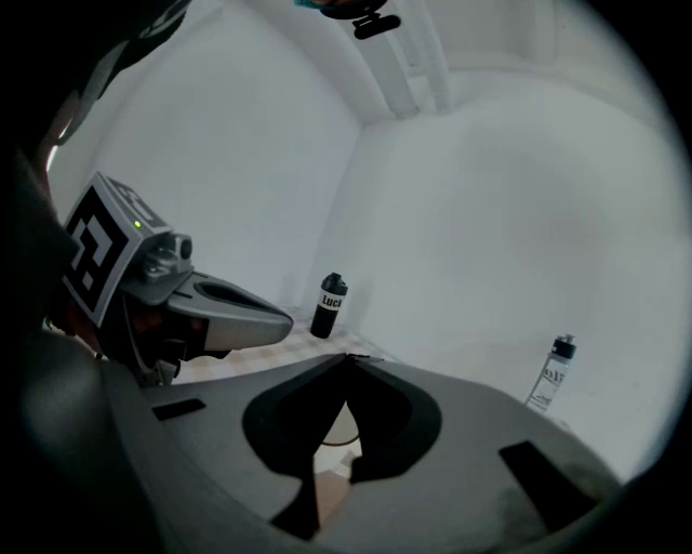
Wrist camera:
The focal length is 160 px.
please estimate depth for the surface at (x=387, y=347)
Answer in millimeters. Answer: about 544 millimeters
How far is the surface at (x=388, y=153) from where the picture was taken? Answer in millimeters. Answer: about 679 millimeters
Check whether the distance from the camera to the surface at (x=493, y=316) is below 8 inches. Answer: nope
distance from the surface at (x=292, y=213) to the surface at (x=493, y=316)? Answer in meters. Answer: about 0.830 meters
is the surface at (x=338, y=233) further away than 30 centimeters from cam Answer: yep
